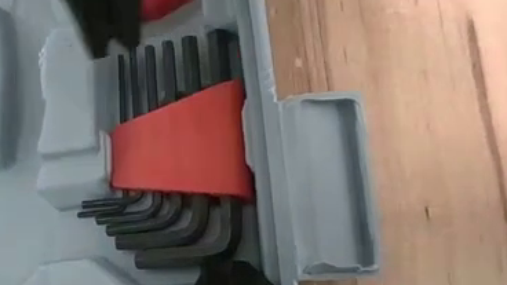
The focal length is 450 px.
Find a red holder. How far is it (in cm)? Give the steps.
Pixel: (171, 138)
Edges: (110, 141), (243, 141)
Size in the image = 243 - 110 = 133 px
Real size ≈ 3.2 cm
Depth = focal length * real size / size in the image = 450 * 3.2 / 133 = 10.8 cm
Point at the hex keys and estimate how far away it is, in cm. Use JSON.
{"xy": [152, 61], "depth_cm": 11.5}
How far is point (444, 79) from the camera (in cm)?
11.3
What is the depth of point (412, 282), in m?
0.109
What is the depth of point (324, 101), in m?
0.100
